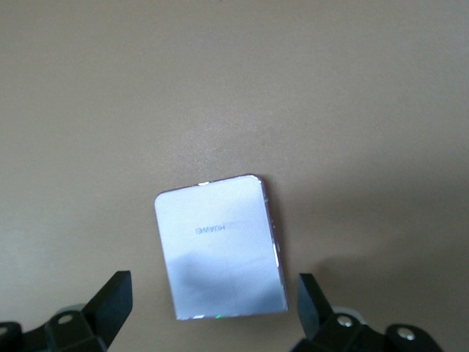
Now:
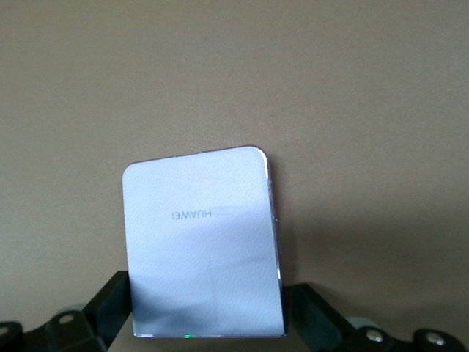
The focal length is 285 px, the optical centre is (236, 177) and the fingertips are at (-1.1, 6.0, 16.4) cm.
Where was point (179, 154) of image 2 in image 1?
[195, 182]
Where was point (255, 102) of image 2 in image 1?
[247, 132]
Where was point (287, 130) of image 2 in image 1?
[276, 154]
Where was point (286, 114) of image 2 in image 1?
[274, 141]
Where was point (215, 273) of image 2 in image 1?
[232, 270]
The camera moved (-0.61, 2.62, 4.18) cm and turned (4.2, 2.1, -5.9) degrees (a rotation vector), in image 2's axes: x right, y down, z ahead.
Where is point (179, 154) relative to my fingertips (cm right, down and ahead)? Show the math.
In image 1: (195, 182)
Lens distortion: small
Without the rotation = (195, 182) rotated by (-4.2, -2.1, 5.9) degrees = (183, 198)
Disparity in y = 198 − 154 = 44 px
Pixels from centre = 198 − 177 = 21 px
Depth = (focal length × move down − pixels from centre × move ahead) / disparity = (285 × 2.62 − 21 × 4.18) / 44 = (746.7 − 87.78) / 44 = 658.92 / 44 = 15.0 cm
Right of the camera = (x − centre x) × depth / focal length = (179 − 236) × 15.0 / 285 = -3.0 cm
Down from the camera = (y − centre y) × depth / focal length = (154 − 177) × 15.0 / 285 = -1.2 cm
Offset = (right, down, depth) − fingertips = (-3.0, -1.2, 15.0) − (-1.1, 6.0, 16.4) = (-1.9, -7.2, -1.4) cm
Between the fingers? no
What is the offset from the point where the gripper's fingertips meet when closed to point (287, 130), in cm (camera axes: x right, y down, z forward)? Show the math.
In image 1: (276, 154)
Lens distortion: small
Without the rotation = (276, 154) rotated by (-4.2, -2.1, 5.9) degrees = (266, 179)
Disparity in y = 179 − 130 = 49 px
Pixels from centre = 179 − 177 = 2 px
Depth = (focal length × move down − pixels from centre × move ahead) / disparity = (285 × 2.62 − 2 × 4.18) / 49 = (746.7 − 8.36) / 49 = 738.34 / 49 = 15.1 cm
Right of the camera = (x − centre x) × depth / focal length = (287 − 236) × 15.1 / 285 = 2.7 cm
Down from the camera = (y − centre y) × depth / focal length = (130 − 177) × 15.1 / 285 = -2.5 cm
Offset = (right, down, depth) − fingertips = (2.7, -2.5, 15.1) − (-1.1, 6.0, 16.4) = (3.8, -8.5, -1.3) cm
Between the fingers? no
